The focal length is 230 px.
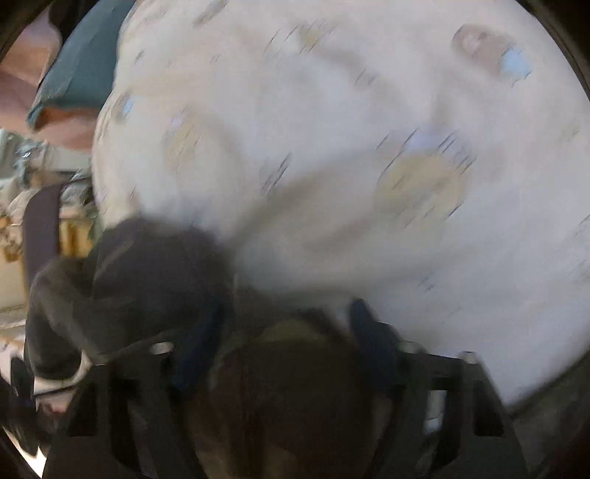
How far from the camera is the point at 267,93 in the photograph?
0.117m

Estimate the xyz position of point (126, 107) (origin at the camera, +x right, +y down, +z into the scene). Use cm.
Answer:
(-19.3, -16.7, 18.6)

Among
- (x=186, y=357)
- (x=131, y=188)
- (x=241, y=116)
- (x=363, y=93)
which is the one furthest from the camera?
(x=131, y=188)

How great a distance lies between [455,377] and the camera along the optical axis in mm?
51

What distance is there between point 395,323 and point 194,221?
0.477ft

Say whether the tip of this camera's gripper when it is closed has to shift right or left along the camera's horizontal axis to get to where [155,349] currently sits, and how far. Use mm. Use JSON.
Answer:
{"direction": "left", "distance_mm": 51}

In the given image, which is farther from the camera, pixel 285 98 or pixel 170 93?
pixel 170 93

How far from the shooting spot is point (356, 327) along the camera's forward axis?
8.9 centimetres

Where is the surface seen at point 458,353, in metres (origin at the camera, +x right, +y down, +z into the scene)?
(0.085, 0.053, 0.078)

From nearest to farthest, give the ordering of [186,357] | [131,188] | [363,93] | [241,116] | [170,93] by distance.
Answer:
[186,357]
[363,93]
[241,116]
[170,93]
[131,188]

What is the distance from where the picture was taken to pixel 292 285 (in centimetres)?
12.3

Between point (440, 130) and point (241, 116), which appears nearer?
point (440, 130)

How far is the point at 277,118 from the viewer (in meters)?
0.115

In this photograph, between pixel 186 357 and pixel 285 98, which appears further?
pixel 285 98

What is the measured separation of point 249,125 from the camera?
0.125 m

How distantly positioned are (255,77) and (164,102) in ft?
0.360

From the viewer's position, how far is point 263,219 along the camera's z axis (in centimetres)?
12.7

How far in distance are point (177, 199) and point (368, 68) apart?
6.42 inches

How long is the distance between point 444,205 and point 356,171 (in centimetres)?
4.4

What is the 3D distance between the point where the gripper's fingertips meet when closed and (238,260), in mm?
42

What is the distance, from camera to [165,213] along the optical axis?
177 mm

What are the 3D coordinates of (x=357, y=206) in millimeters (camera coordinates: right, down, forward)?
(33, -17, 100)

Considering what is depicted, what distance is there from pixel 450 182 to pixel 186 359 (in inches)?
4.99

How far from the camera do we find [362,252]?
0.100 m

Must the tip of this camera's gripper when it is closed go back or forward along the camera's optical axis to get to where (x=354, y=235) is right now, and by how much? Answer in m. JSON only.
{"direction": "back", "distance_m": 0.028}

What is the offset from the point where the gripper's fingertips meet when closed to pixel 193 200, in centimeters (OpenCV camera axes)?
(-7.0, -6.9, 2.8)
